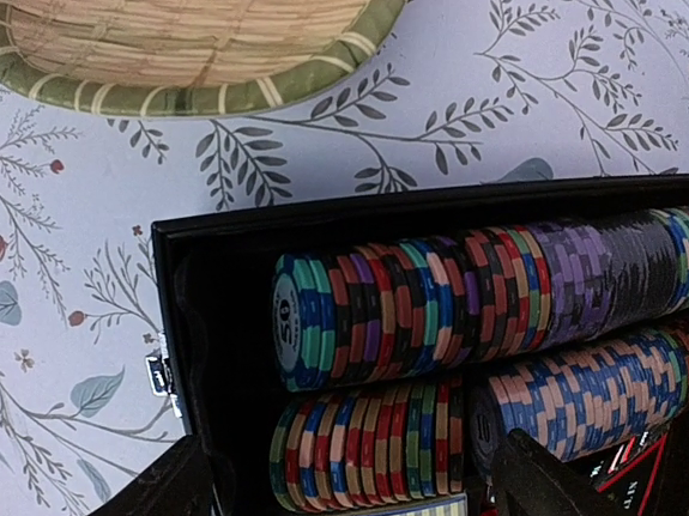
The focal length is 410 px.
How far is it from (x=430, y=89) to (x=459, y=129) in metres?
0.019

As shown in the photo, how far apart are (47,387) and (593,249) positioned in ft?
0.683

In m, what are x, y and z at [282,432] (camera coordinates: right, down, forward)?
(-0.017, 0.049, 0.106)

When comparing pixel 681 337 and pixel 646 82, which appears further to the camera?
pixel 646 82

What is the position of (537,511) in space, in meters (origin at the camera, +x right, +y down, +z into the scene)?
(0.042, 0.056, 0.071)

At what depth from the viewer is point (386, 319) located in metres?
0.099

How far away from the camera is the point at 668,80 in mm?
148

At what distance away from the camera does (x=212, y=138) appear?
137 millimetres

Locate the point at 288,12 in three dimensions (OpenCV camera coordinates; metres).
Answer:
(-0.019, -0.084, 0.122)

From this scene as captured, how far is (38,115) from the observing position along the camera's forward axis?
132 mm

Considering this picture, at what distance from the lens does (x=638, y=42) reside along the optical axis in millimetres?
146

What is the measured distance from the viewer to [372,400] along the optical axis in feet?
0.366

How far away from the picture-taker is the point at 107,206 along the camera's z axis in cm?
13.6

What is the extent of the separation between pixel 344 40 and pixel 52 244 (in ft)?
0.437

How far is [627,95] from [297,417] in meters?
0.190

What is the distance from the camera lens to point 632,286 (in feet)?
0.334

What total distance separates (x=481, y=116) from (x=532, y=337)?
8.5 cm

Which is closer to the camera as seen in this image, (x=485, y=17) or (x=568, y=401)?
(x=568, y=401)

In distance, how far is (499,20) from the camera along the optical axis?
0.142 meters

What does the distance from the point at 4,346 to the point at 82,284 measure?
0.185 ft
